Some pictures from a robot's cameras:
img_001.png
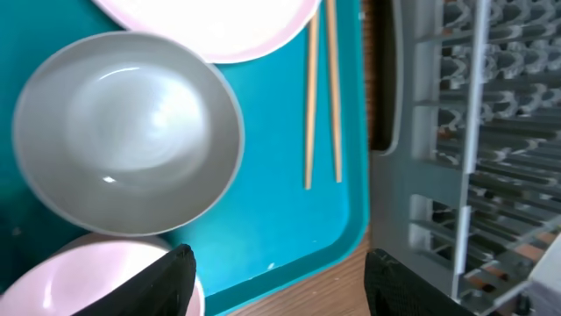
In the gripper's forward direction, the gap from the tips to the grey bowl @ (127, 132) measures 118 millimeters.
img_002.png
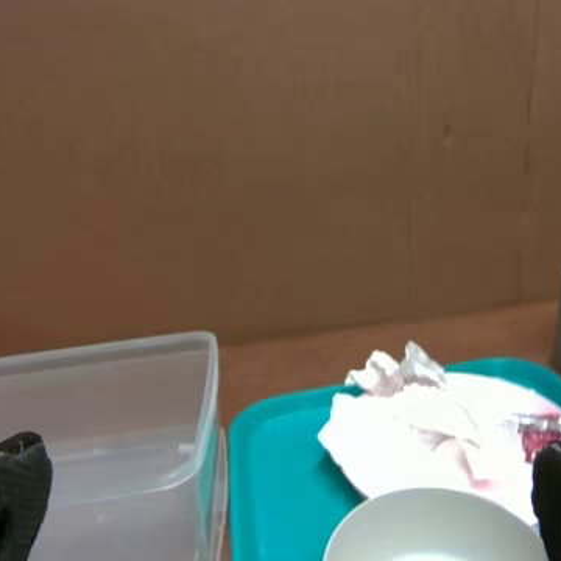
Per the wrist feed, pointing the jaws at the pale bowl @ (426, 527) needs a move down.
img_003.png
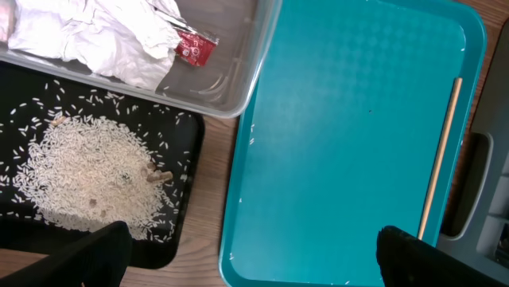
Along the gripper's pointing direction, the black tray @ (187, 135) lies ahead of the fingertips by 213 millimeters.
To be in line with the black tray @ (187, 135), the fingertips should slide 82 millimeters left.
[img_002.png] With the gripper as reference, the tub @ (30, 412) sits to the left.
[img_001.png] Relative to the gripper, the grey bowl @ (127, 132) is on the left.
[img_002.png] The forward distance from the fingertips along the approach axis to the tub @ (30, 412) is 266 millimeters.
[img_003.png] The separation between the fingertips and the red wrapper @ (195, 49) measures 222 millimeters.
